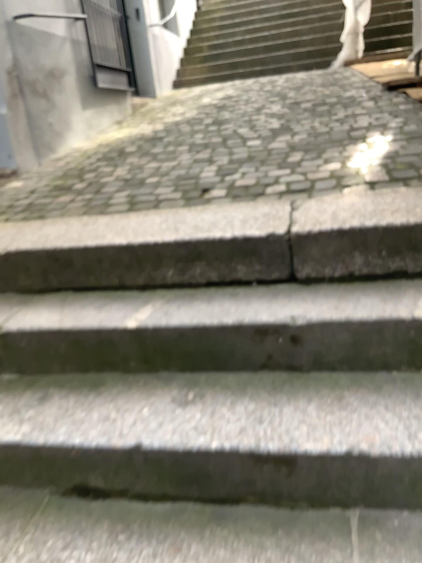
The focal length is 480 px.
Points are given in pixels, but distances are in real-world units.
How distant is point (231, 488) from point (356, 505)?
0.28m

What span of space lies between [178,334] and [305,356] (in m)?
0.36

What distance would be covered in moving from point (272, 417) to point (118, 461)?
0.39 m

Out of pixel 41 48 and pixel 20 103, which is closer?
pixel 20 103

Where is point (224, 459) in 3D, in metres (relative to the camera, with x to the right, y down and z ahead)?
(0.03, 0.42, 1.08)

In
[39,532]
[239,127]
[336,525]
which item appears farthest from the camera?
[239,127]

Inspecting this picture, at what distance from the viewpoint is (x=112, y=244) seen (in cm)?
163

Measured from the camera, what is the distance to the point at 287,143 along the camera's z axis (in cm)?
272

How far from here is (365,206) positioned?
160 centimetres

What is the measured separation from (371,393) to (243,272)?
52cm

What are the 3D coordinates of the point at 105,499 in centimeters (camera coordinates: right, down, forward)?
(-27, 58, 123)

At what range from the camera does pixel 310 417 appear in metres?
1.14

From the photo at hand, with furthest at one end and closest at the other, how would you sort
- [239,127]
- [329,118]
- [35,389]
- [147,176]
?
[239,127] → [329,118] → [147,176] → [35,389]

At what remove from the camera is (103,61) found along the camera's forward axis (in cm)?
417

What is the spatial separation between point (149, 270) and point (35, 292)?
457mm

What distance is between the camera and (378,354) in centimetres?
125

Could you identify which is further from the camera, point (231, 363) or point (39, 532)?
point (231, 363)

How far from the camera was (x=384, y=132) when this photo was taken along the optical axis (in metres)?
2.62

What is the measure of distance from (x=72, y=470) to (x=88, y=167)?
2.10m

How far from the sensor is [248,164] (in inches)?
94.1

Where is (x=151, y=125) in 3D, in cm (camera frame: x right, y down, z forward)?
(-49, -126, 400)

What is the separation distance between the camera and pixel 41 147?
3.12 meters
